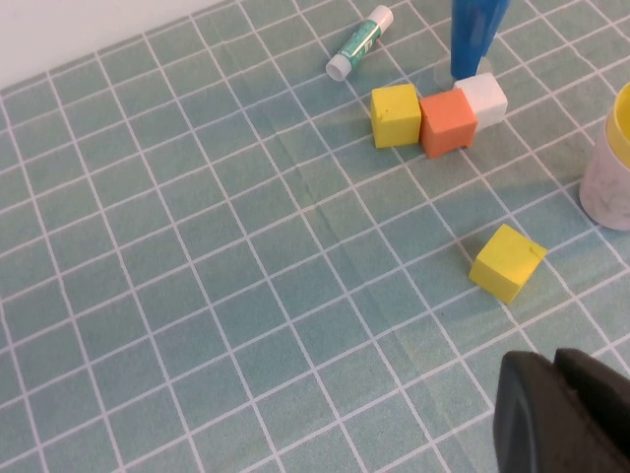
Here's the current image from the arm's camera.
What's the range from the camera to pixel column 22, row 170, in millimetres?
Close to 522 mm.
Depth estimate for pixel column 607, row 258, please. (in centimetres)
I'd say 45.0 cm.
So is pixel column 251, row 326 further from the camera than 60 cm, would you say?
No.
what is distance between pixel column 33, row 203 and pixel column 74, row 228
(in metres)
approx 0.046 m
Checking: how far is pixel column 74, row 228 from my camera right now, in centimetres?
About 49.3 cm.
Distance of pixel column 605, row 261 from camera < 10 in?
No.
